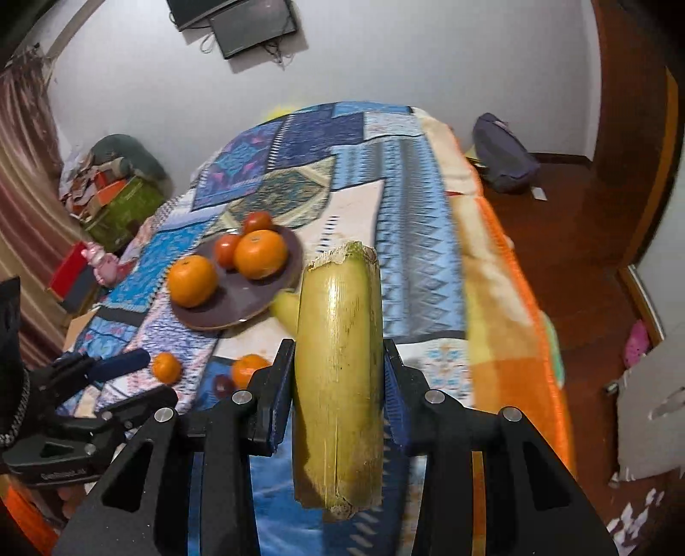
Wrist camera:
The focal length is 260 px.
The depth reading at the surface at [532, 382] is 15.6 centimeters.
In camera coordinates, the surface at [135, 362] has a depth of 16.1 centimeters.
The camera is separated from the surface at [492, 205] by 114.3 centimeters.
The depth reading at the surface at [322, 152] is 48.7 centimeters.
